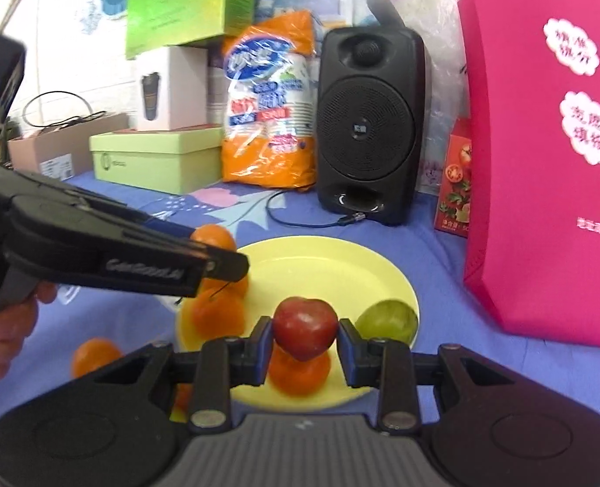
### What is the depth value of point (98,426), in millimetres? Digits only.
46

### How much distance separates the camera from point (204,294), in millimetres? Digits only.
233

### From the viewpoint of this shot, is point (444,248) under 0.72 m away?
yes

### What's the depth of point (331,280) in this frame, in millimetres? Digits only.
290

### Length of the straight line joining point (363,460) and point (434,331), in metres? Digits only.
0.208

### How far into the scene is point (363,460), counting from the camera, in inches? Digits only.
1.8

